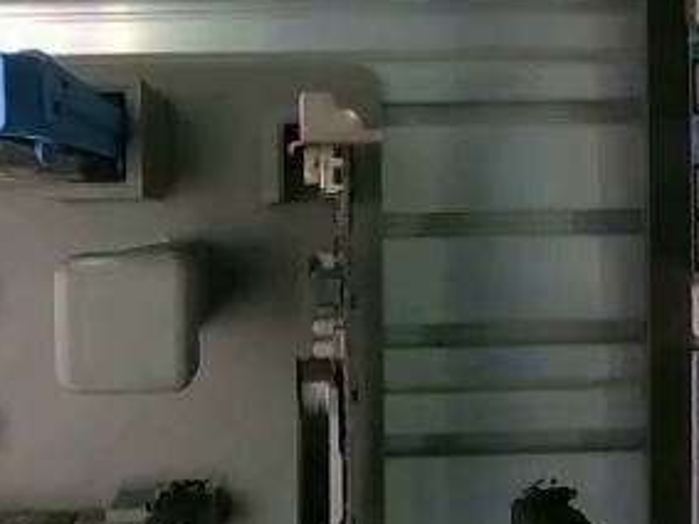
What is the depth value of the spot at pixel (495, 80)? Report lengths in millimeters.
347

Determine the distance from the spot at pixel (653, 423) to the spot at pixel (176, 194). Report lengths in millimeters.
184

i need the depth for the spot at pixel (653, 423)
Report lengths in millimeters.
343

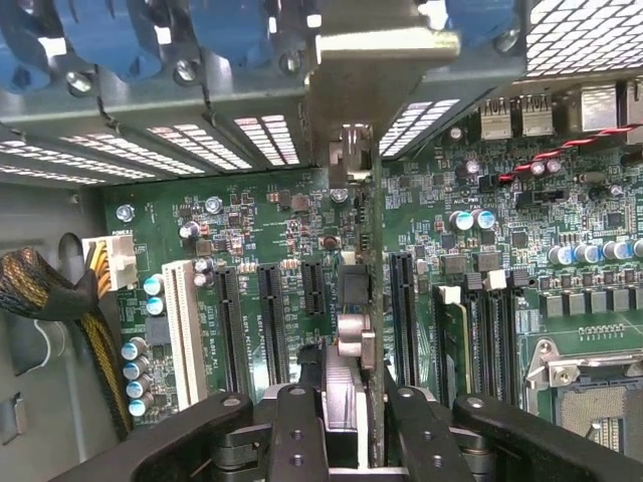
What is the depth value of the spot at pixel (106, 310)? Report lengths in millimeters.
179

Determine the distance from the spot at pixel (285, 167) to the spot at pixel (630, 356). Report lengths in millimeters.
186

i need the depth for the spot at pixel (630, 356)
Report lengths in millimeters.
186

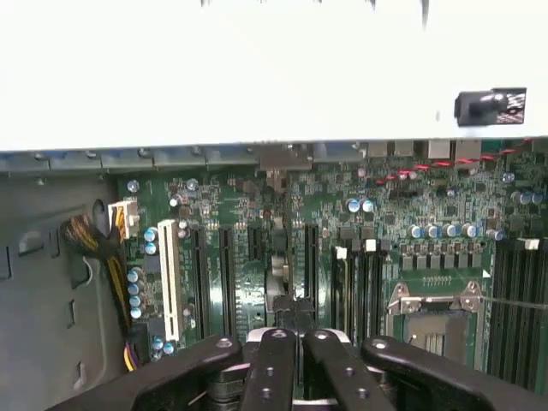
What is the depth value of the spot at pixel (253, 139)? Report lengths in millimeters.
89

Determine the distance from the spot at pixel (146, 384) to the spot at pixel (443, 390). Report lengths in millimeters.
75

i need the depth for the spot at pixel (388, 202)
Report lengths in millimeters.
244

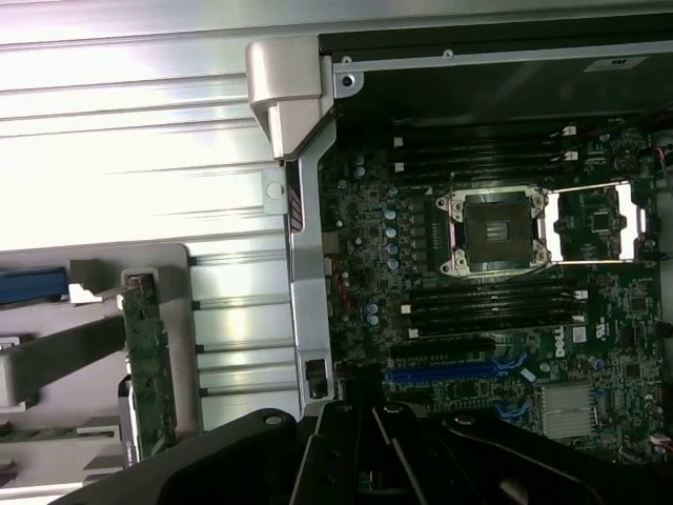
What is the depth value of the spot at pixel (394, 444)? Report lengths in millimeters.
89

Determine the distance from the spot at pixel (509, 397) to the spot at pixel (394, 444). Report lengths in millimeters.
313

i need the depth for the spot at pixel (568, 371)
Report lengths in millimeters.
358

